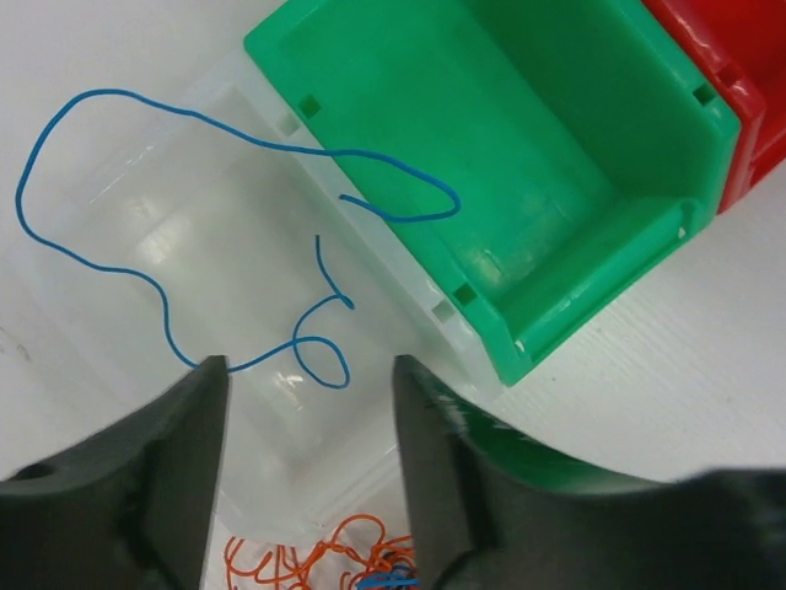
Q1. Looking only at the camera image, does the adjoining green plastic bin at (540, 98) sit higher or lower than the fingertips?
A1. higher

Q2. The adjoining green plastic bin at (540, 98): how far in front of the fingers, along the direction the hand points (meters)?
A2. ~0.162 m

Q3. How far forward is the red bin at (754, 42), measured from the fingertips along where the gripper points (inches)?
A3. ~7.1 in

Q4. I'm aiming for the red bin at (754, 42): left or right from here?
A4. right

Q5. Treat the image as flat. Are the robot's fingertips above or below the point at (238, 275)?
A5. below

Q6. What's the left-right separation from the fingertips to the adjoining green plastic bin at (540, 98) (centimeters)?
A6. right by 11.5 cm

